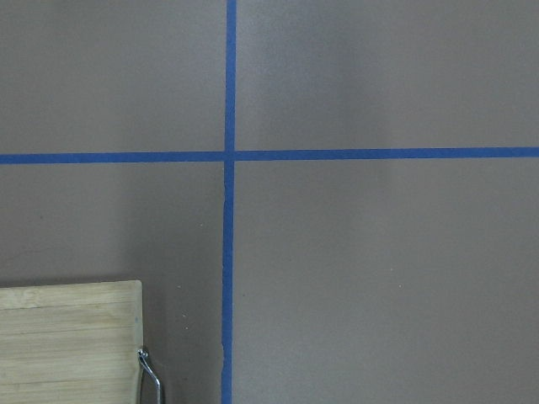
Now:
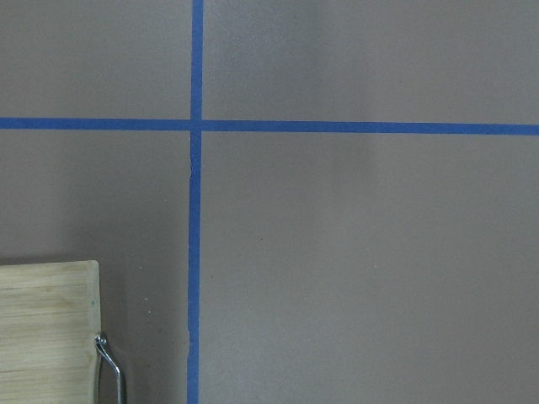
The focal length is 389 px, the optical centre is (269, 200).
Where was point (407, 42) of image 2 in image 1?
[424, 74]
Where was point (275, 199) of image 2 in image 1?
[302, 222]
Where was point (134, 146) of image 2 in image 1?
[174, 175]
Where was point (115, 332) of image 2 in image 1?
[156, 347]
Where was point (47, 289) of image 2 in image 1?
[97, 306]
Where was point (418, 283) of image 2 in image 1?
[442, 303]
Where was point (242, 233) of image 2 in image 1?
[272, 255]
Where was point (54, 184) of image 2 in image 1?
[103, 211]
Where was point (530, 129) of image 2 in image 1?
out of view
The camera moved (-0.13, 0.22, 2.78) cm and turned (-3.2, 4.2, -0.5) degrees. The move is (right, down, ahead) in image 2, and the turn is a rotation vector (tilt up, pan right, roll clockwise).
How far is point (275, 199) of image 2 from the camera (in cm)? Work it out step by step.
In image 1: (302, 222)
Lens distortion: small
Without the rotation = (302, 222) rotated by (3.2, -4.2, 0.5) degrees = (273, 200)
Disparity in x = 273 - 275 = -2 px, too small to triangulate
Estimated depth ≈ 35.9 cm
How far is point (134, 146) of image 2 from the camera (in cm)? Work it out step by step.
In image 1: (174, 175)
Lens distortion: small
Without the rotation = (174, 175) rotated by (3.2, -4.2, 0.5) degrees = (143, 151)
Disparity in x = 143 - 134 = 9 px, too small to triangulate
Estimated depth ≈ 35.2 cm
